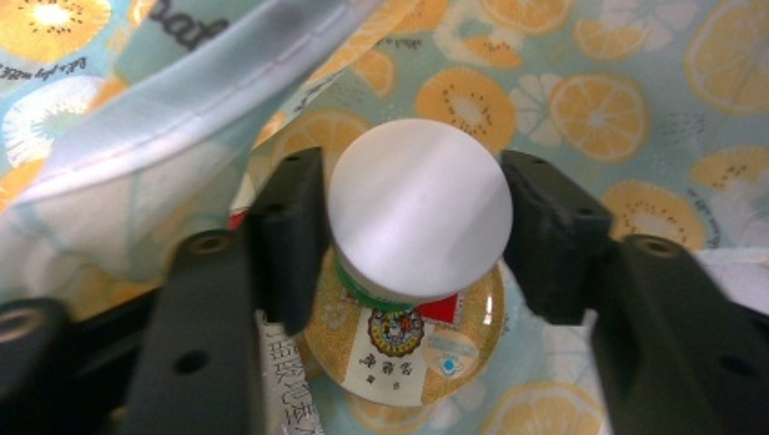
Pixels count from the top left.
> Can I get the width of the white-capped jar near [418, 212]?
It's about 37 mm across.
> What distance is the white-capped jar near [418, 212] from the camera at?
The camera is 77 mm from the white-capped jar near [418, 212].
